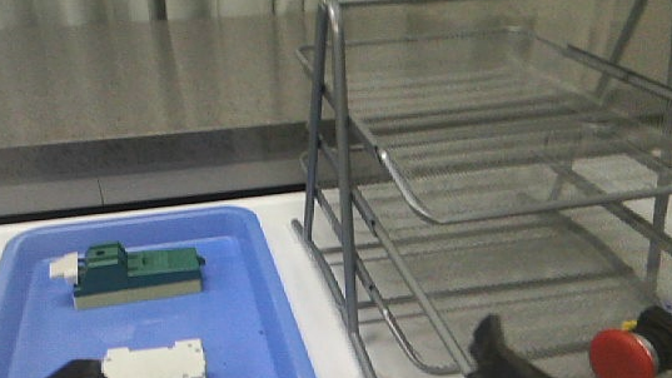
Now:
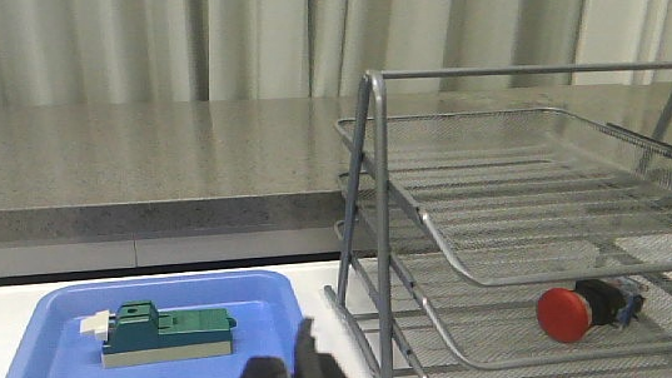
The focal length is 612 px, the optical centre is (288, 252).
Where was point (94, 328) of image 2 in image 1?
[64, 271]
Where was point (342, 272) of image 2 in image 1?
[307, 206]
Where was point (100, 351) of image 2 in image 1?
[71, 293]
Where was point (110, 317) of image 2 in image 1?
[79, 259]
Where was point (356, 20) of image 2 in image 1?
out of view
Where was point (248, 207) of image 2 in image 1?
[212, 140]
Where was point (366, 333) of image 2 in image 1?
[331, 266]
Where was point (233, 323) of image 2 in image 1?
[202, 262]
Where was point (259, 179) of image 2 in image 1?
[223, 110]
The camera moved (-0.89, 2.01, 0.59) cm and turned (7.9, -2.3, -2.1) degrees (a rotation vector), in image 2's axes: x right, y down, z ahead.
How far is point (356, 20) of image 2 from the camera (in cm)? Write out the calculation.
Same point in image 1: out of view, so can't triangulate
Estimated depth ≈ 122.4 cm
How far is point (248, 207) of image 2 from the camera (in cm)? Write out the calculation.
Same point in image 1: (212, 140)
Lens distortion: small
Corrected for the turn = (212, 140) rotated by (-7.9, 2.3, 2.1) degrees = (240, 224)
Disparity in y = 224 − 207 = 17 px
Pixels from centre = 224 − 252 = -28 px
Depth = (focal length × move down − pixels from centre × move ahead) ÷ disparity = (612 × 2.01 − (-28) × 0.59) ÷ 17 = (1230.12 − (-16.52)) ÷ 17 = 1246.64 ÷ 17 = 73.3 cm
